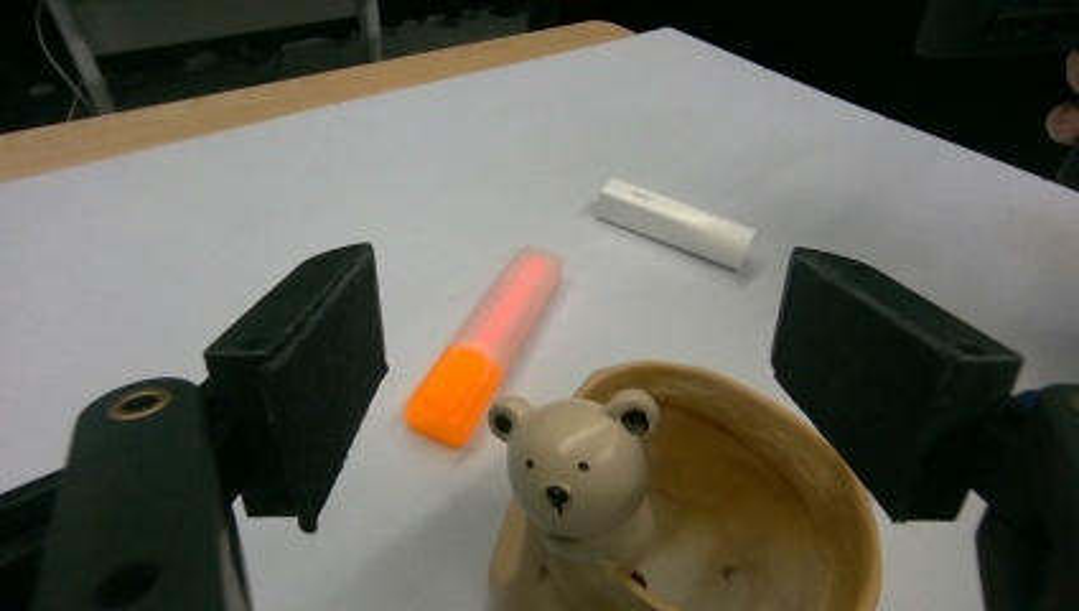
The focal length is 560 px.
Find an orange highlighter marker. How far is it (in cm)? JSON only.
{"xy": [459, 388], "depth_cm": 21.4}
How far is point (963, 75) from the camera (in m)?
0.728
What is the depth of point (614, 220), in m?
0.326
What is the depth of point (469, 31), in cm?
229.1
